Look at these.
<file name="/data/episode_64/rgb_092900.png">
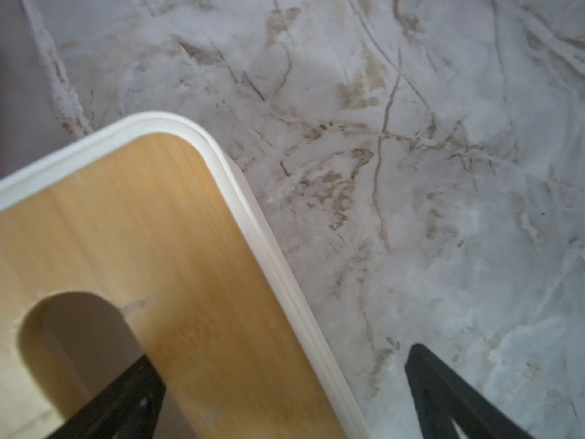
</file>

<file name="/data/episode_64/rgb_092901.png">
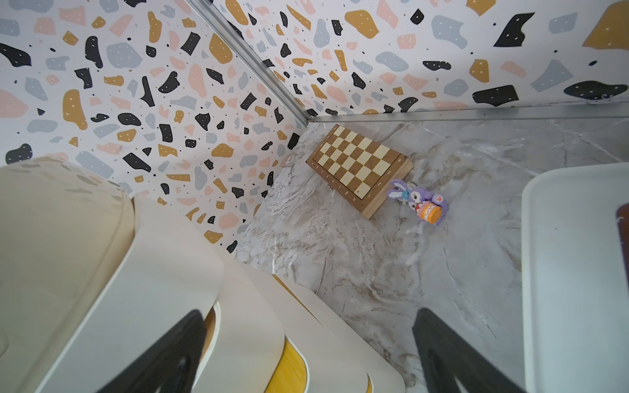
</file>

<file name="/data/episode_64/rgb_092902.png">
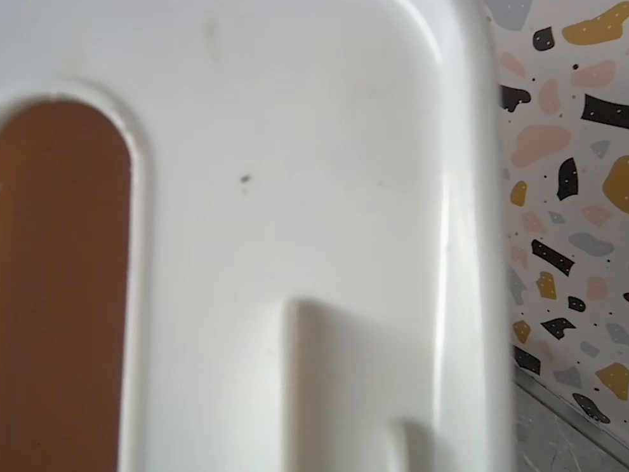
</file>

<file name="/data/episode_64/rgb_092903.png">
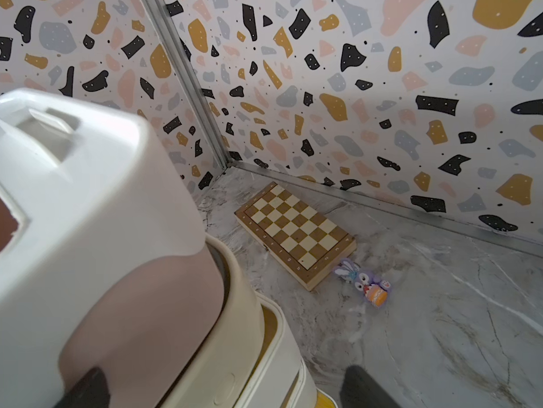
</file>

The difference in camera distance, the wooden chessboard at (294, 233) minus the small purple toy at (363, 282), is 9.3 cm.
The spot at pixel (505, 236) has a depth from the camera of 55.4 cm.
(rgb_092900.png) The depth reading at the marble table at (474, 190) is 14.2 cm.
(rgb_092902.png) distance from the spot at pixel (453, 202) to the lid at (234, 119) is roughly 3.8 cm
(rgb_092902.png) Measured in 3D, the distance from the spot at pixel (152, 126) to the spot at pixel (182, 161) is 0.7 cm.
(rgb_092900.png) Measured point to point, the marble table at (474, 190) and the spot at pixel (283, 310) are 13.3 cm apart.
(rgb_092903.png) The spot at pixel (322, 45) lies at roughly 50.6 cm from the camera.
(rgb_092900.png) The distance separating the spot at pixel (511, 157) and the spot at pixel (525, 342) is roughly 10.4 cm.
